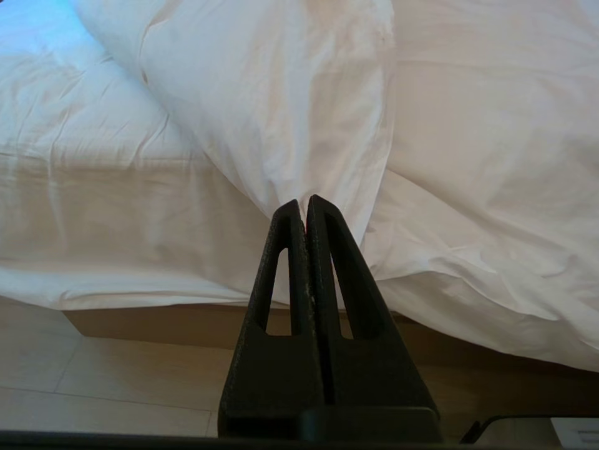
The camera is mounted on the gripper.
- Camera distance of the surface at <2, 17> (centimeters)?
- Approximately 55.4 centimeters.
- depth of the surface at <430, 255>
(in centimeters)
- Approximately 30.1 centimeters.
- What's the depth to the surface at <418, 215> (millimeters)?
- Approximately 318 millimeters.
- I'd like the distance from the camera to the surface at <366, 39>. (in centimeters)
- Approximately 33.2 centimeters.
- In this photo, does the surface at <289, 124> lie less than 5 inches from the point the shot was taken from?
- No.
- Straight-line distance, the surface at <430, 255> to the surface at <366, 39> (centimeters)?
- Approximately 18.0 centimeters.
